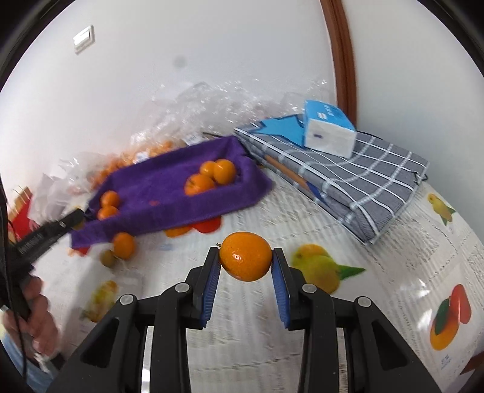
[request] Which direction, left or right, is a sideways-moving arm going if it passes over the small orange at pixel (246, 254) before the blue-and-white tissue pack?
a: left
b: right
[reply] b: right
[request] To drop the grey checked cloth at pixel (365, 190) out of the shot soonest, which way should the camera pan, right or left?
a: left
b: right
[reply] a: left
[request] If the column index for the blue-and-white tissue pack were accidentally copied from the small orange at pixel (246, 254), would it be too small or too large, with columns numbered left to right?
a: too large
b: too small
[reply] b: too small
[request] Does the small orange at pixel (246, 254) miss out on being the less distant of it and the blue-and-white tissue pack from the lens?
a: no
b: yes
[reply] a: no
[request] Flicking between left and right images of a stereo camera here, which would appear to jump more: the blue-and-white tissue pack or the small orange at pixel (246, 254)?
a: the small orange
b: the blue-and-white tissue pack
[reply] a: the small orange
